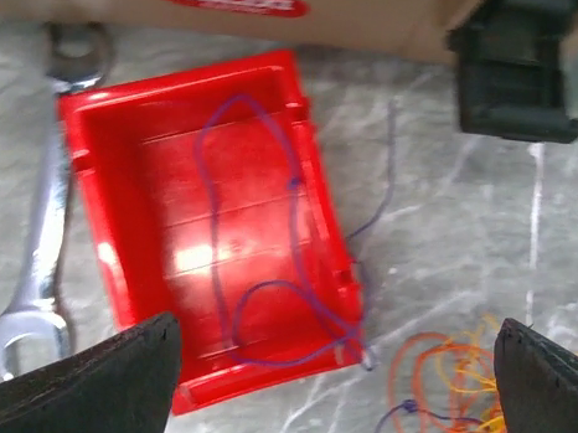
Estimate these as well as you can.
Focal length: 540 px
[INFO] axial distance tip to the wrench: 98 millimetres
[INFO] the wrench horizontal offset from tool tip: 198 millimetres to the left
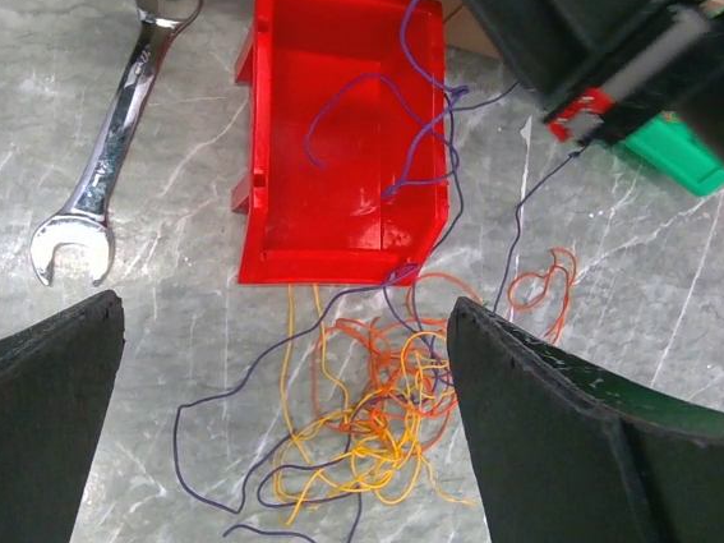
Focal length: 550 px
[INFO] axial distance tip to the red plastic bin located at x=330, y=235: 170 millimetres
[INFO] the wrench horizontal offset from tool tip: 139 millimetres to the left
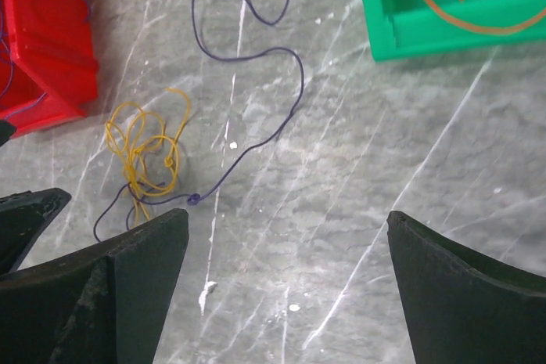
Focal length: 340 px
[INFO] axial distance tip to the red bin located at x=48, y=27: 216 millimetres
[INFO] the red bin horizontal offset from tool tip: 223 millimetres to the left
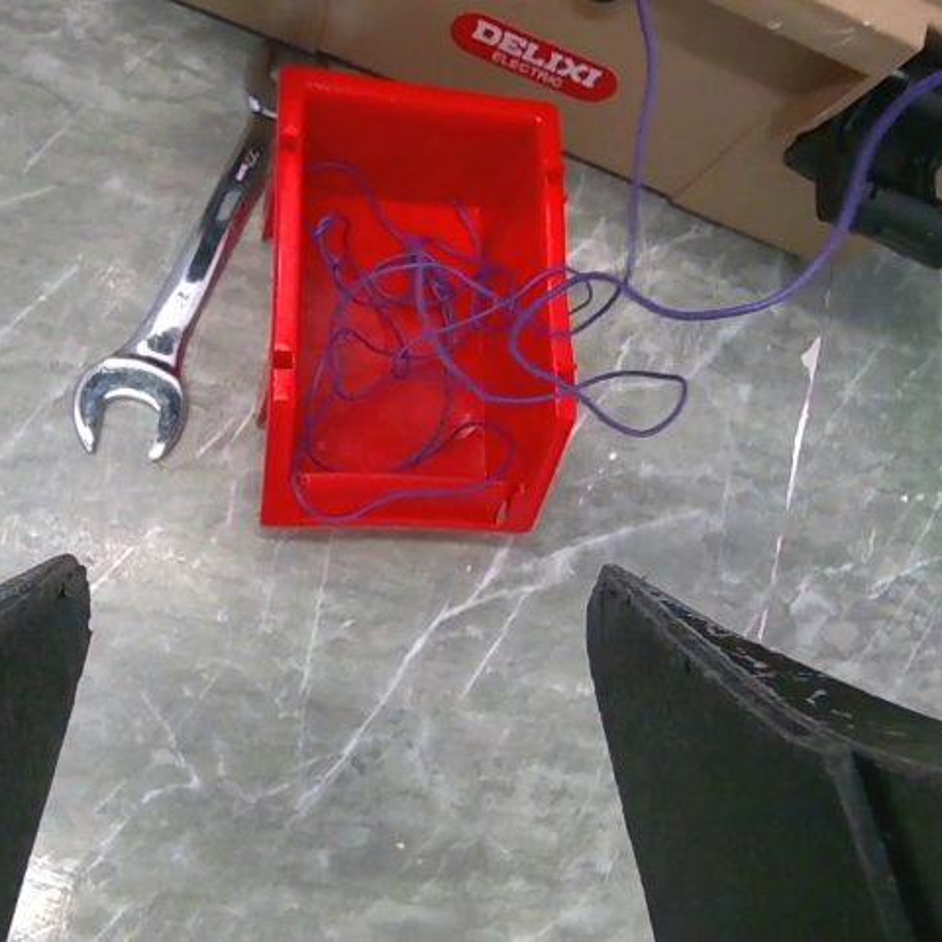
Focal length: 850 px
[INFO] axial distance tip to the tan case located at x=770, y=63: 265 millimetres
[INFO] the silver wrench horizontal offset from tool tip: 101 millimetres to the left
